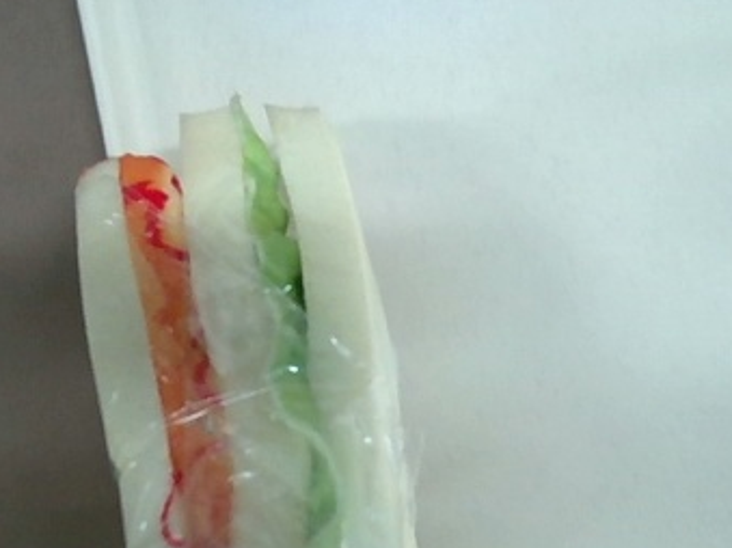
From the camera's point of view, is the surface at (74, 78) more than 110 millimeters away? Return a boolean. true
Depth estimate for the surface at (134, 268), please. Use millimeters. 134 millimeters
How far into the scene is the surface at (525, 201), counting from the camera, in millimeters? 211 millimeters
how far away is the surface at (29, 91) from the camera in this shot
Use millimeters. 204 millimeters
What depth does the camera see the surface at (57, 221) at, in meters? 0.209 meters
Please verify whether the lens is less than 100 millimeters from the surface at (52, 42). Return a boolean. false
